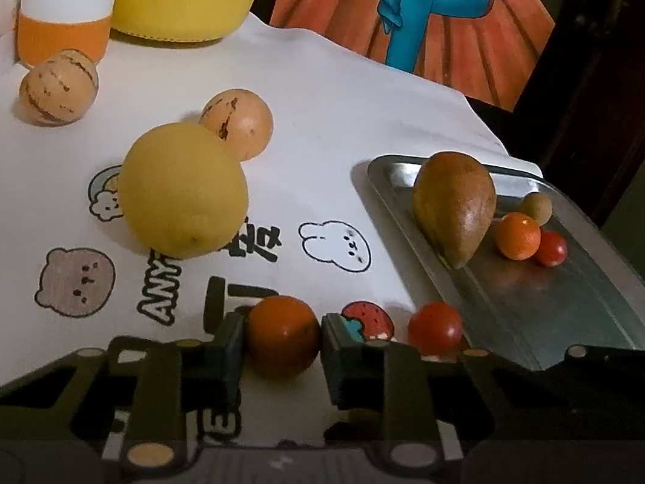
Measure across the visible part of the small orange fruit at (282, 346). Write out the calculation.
Physical size ≈ 2.9 cm
Opposite edges: (282, 295), (282, 381)
Apparent size = 381 - 295 = 86 px
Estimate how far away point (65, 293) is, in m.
0.163
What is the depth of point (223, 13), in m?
0.395
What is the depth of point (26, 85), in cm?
22.5
